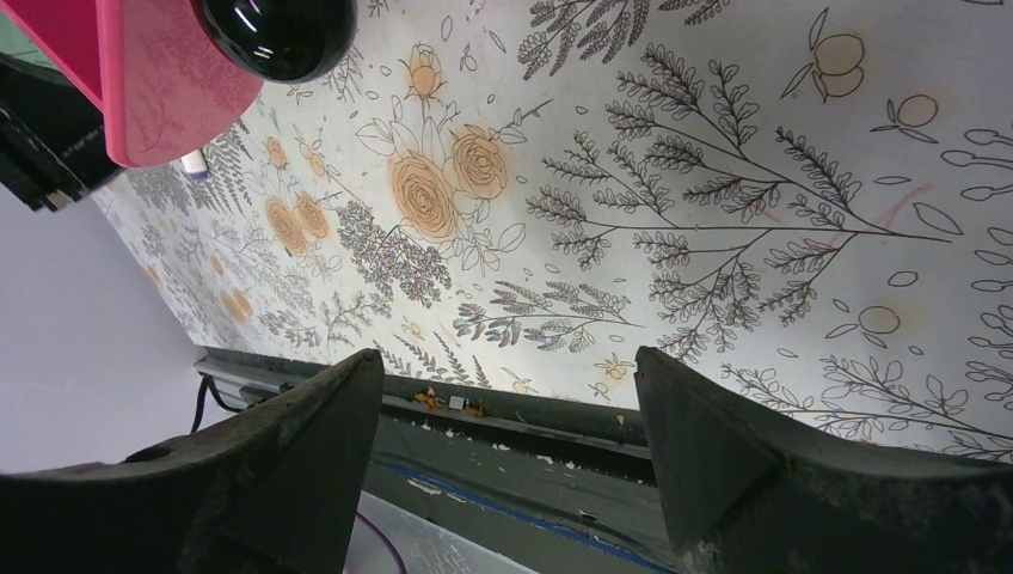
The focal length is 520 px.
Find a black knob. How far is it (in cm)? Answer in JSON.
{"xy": [283, 36], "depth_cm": 9.7}
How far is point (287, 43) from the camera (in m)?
0.098
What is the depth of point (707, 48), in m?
0.129
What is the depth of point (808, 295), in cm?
14.5
